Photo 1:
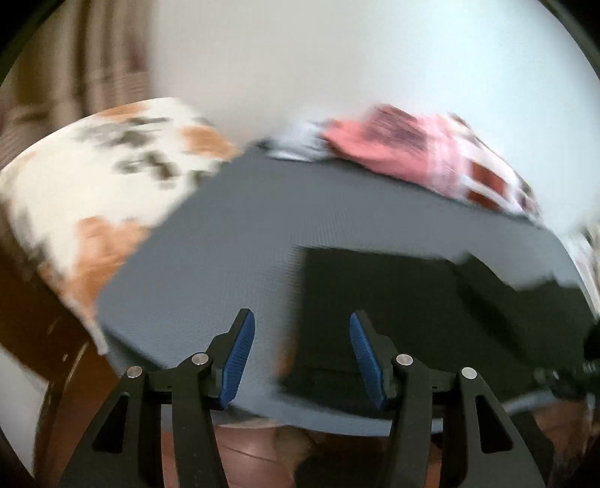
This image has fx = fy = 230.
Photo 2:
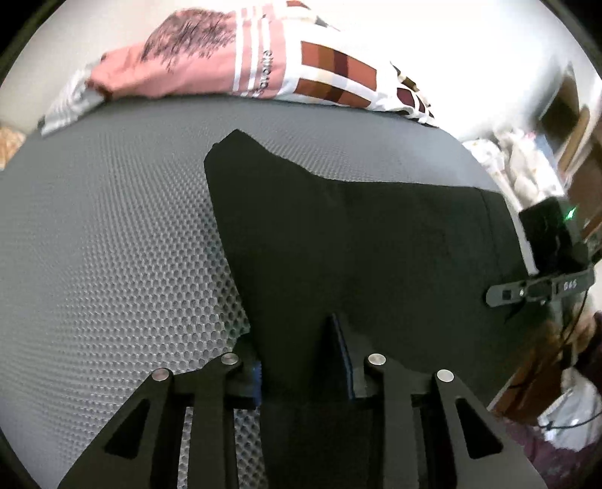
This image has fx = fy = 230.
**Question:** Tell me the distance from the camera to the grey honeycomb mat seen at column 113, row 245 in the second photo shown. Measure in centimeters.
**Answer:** 13.0

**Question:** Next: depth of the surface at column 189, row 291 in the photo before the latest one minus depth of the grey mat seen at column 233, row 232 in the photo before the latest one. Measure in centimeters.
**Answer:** -8.0

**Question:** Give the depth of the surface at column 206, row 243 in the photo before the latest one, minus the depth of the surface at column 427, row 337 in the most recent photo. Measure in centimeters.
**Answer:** 17.8

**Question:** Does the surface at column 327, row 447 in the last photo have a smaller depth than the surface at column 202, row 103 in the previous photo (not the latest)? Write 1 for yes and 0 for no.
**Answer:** 1

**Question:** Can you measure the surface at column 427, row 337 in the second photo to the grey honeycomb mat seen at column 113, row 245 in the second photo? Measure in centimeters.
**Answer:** 23.9

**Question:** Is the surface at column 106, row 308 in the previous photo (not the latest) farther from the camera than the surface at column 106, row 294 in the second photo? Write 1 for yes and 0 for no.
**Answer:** 1

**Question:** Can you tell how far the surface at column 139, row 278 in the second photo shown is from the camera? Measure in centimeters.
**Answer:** 12.6

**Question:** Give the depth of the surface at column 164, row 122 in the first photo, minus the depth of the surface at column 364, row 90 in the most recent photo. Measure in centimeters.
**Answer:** 10.6

